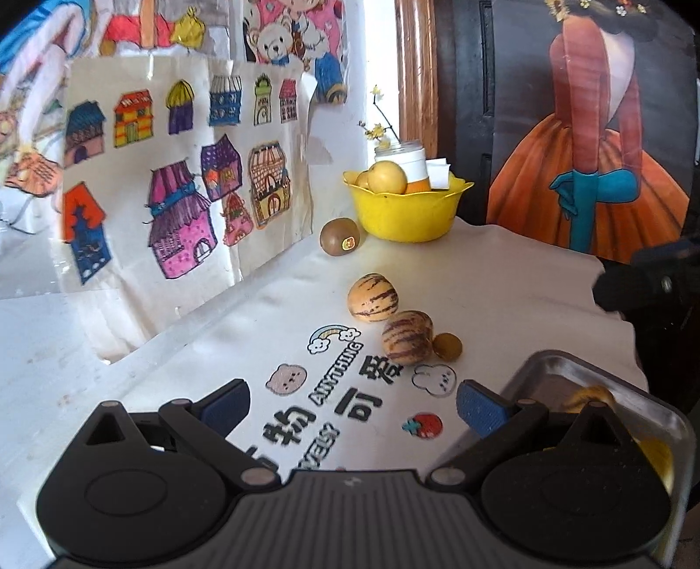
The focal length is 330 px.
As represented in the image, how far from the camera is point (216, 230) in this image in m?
0.322

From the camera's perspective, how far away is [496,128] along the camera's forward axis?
65.9 centimetres

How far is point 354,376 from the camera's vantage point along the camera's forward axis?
288 millimetres

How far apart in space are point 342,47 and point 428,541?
2.045ft

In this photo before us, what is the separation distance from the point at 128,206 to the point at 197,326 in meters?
0.157

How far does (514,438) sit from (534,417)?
0.017 m

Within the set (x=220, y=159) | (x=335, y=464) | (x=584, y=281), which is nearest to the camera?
(x=335, y=464)

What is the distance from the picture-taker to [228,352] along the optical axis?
12.37 inches

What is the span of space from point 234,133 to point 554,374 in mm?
421

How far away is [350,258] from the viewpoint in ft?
1.594

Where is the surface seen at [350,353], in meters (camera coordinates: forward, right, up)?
(0.314, -0.002, -0.049)

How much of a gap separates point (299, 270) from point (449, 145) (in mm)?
560

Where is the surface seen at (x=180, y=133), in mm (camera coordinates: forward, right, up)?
(245, -164, 162)

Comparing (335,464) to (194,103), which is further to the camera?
(194,103)

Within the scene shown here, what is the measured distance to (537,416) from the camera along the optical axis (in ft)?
0.275

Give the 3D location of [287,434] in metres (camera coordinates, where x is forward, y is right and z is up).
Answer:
(0.235, -0.051, -0.102)

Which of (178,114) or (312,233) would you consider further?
(312,233)

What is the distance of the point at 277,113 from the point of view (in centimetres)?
36.0

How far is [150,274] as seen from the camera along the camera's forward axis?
26.4 centimetres

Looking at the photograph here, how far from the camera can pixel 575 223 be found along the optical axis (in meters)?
0.680

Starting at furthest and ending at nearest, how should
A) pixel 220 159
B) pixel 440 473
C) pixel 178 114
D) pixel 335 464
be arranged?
pixel 220 159
pixel 178 114
pixel 335 464
pixel 440 473

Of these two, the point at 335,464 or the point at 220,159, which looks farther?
the point at 220,159

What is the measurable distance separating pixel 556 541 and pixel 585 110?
0.876m
